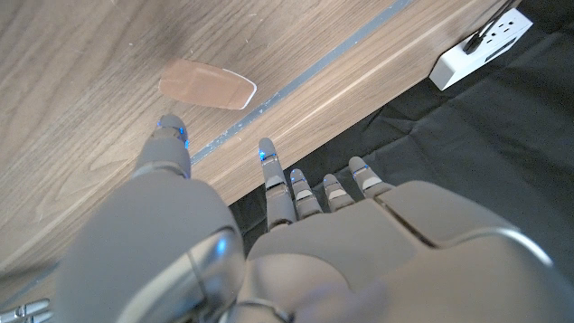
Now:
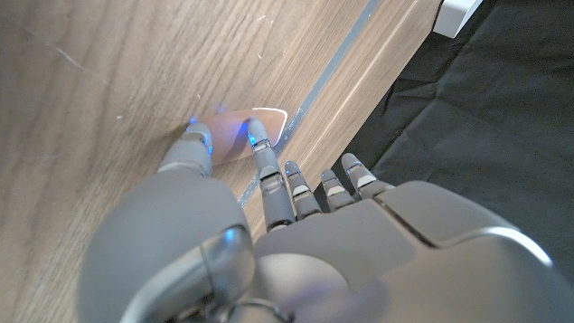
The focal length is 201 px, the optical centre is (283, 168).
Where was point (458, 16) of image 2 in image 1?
[448, 74]
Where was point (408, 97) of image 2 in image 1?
[388, 124]
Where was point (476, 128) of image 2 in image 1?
[428, 172]
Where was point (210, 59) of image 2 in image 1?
[205, 29]
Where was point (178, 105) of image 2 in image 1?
[174, 52]
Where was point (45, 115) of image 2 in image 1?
[85, 26]
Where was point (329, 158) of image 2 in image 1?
[304, 146]
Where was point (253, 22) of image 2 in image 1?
[245, 15]
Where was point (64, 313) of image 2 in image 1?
[54, 163]
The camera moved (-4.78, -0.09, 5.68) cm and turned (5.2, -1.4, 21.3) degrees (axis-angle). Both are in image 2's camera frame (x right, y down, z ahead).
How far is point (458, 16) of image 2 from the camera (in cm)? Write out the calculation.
In image 1: (448, 74)
Lens distortion: small, but non-square pixels can throw off triangulation
Estimated depth: about 34.9 cm
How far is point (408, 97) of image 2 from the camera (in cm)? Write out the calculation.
In image 1: (388, 124)
Lens distortion: small, but non-square pixels can throw off triangulation
Estimated depth: about 43.9 cm
